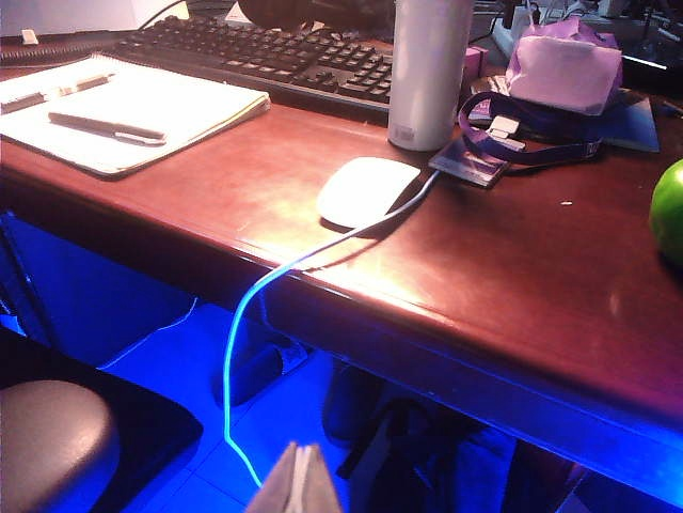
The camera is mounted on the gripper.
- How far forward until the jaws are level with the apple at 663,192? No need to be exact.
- That'd be 0.24 meters.
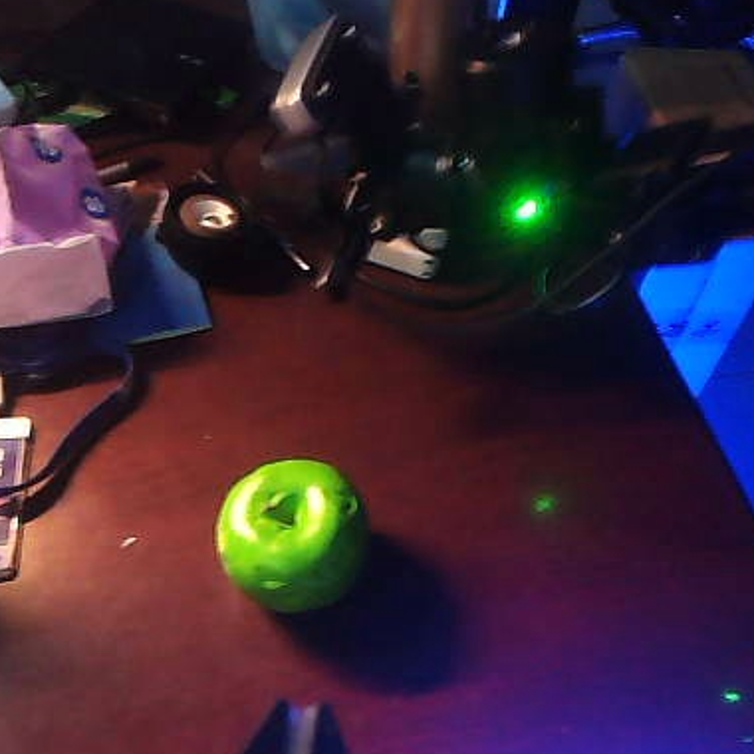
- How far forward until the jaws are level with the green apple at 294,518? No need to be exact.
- That'd be 0.31 meters.
